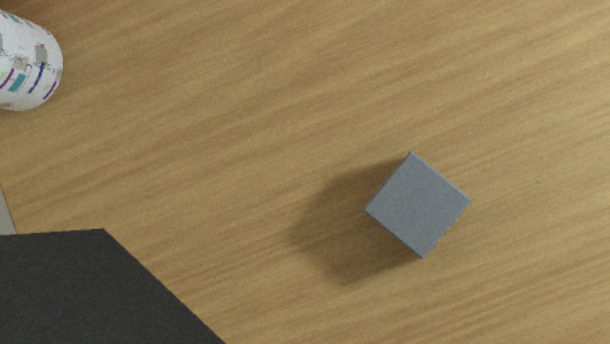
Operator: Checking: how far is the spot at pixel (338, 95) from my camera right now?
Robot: The distance between the lens and the spot at pixel (338, 95) is 57.3 centimeters.
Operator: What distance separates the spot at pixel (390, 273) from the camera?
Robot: The image puts the spot at pixel (390, 273) at a depth of 56.5 centimeters.
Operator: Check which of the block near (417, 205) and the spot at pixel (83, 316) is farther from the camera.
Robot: Of the block near (417, 205) and the spot at pixel (83, 316), the one farther from the camera is the block near (417, 205).
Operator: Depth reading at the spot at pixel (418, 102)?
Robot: The range from the camera to the spot at pixel (418, 102) is 56.5 centimeters.
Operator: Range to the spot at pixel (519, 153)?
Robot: The spot at pixel (519, 153) has a depth from the camera of 55.6 centimeters.
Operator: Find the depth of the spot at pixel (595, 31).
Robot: Along the camera's viewing axis, the spot at pixel (595, 31) is 55.1 centimeters out.
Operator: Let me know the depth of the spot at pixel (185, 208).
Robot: From the look of it, the spot at pixel (185, 208) is 58.6 centimeters from the camera.
